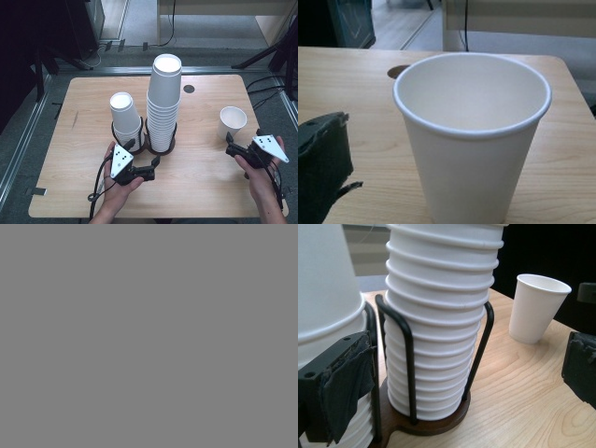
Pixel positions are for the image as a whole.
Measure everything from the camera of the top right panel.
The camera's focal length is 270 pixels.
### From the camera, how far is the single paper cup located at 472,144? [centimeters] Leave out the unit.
12.5

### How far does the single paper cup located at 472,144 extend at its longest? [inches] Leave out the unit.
4.4

